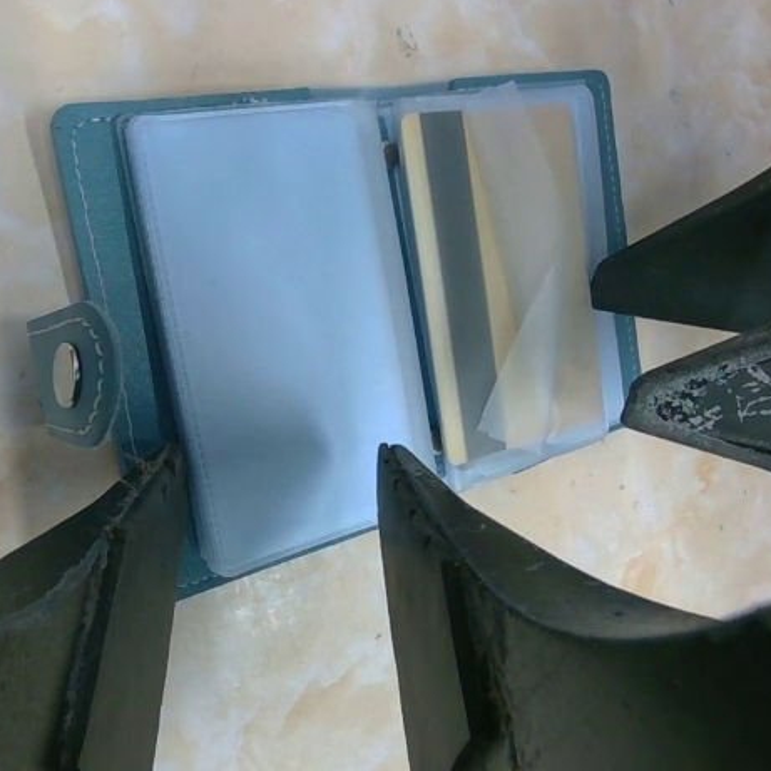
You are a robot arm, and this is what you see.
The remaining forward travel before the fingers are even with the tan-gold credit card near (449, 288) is 5 centimetres.
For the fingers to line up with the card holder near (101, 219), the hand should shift 4 centimetres to the left.
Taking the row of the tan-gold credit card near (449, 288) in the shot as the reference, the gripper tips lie below it.
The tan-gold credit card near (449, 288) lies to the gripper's right.
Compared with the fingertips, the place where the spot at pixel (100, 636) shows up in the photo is lower.
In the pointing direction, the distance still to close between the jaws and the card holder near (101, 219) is 3 centimetres.
